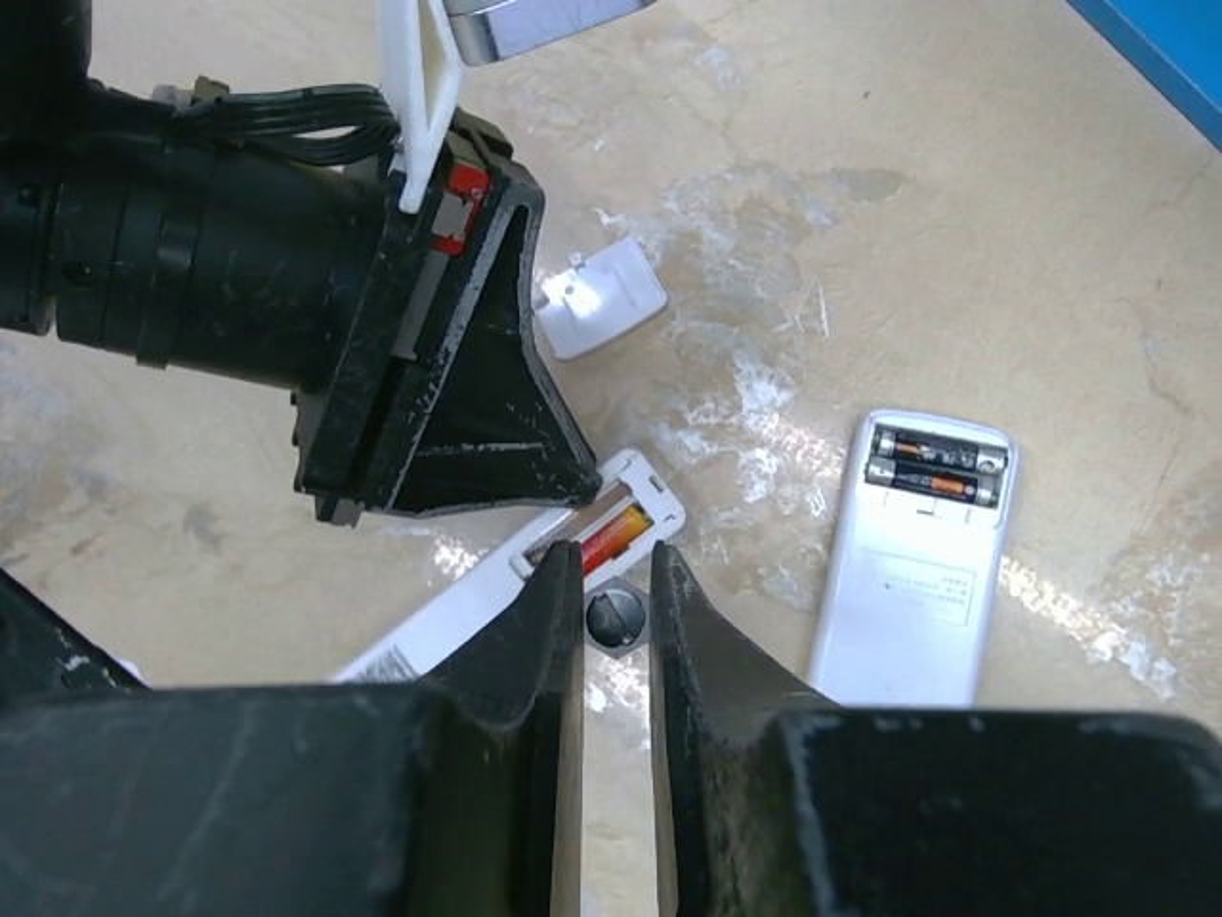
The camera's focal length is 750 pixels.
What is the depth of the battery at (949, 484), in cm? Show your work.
True size ≈ 4.4 cm
Edges: (867, 468), (997, 494)
Apparent size = √((997 − 867)² + (494 − 468)²) = 133 px
Distance = focal length × true size ÷ apparent size = 750 × 4.4 ÷ 133 = 24.8 cm
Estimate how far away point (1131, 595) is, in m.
0.258
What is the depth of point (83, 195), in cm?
14.3
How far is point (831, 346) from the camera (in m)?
0.282
